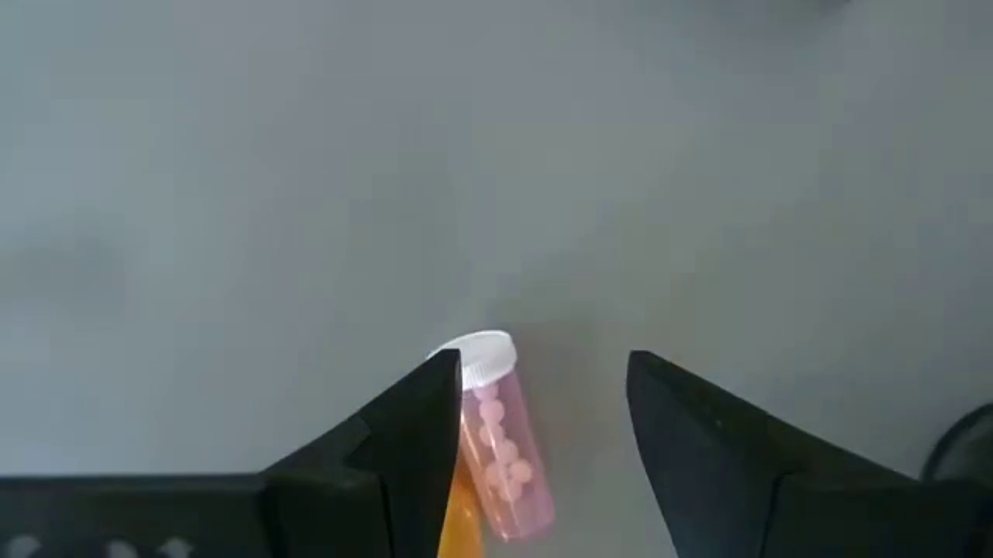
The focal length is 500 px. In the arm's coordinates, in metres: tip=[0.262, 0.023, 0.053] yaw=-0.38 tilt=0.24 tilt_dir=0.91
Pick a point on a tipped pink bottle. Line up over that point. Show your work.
Tipped pink bottle: at (503, 437)
Spot straight below the gripper: (521, 321)
Offset right in the picture ~ -0.006 m
Offset up in the picture ~ -0.036 m
Picture right, in the arm's axes = (cos(yaw), sin(yaw)) = (cos(-0.38), sin(-0.38)) = (0.929, -0.371)
Picture up, in the arm's axes = (-sin(yaw), cos(yaw)) = (0.371, 0.929)
Move = offset right * picture right + offset up * picture up = -0.006 * (0.929, -0.371) + (-0.036) * (0.371, 0.929) = (-0.019, -0.031) m
New position = tip + move = (0.262, 0.023) + (-0.019, -0.031) = (0.243, -0.008) m
Distance to move = sqrt((-0.019)**2 + (-0.031)**2) = 0.036 m
Lined up before the move (within 0.02 m)? 0.036 >= 0.02, so no
